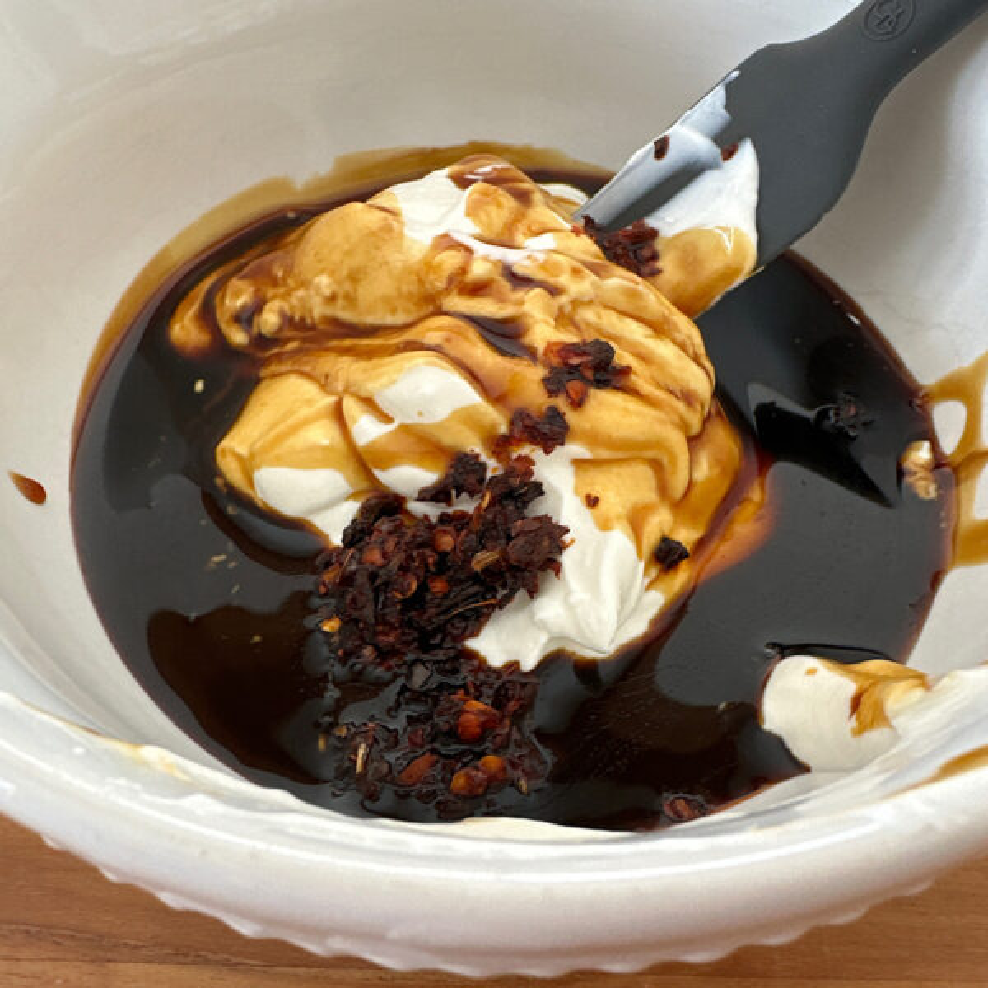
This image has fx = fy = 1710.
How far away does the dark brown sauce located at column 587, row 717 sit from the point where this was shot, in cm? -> ~22.4 centimetres
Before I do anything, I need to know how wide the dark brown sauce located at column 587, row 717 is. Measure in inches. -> ~4.6 inches
